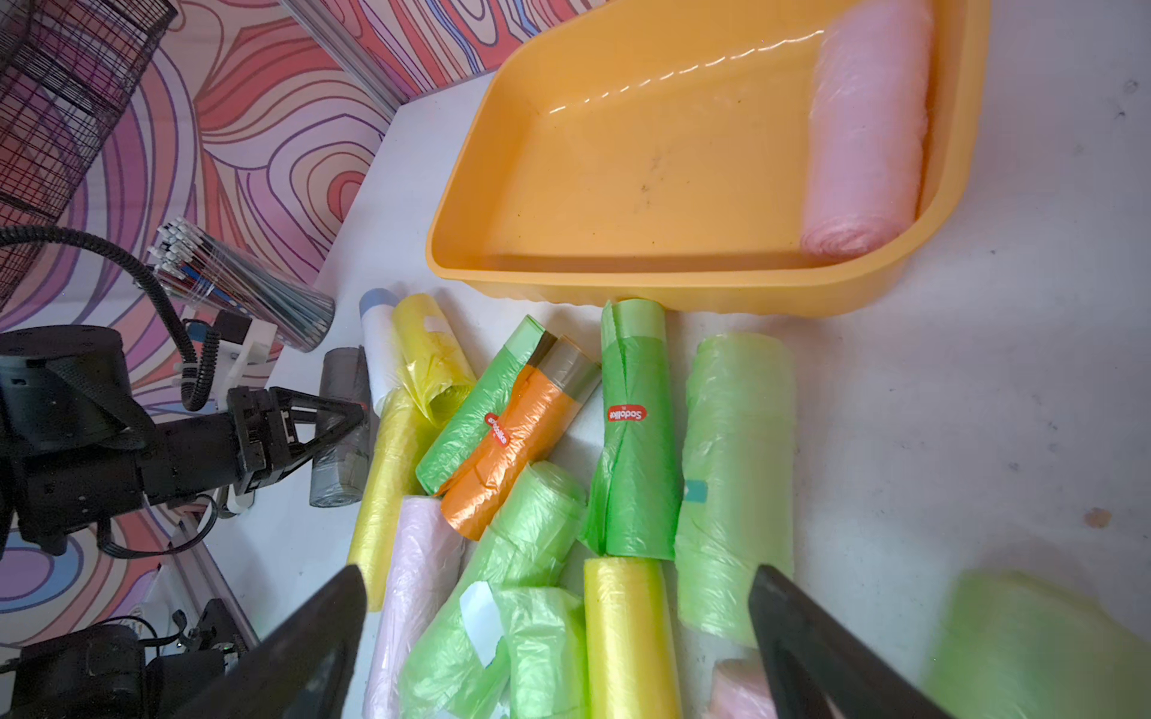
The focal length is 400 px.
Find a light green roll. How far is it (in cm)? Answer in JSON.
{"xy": [733, 535], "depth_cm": 18.7}
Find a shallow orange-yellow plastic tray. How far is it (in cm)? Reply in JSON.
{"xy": [625, 186], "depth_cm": 35.7}
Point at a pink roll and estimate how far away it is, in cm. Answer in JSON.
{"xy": [873, 68], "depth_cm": 22.5}
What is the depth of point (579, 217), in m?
0.375
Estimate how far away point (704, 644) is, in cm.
21.6
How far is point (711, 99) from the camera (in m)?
0.337
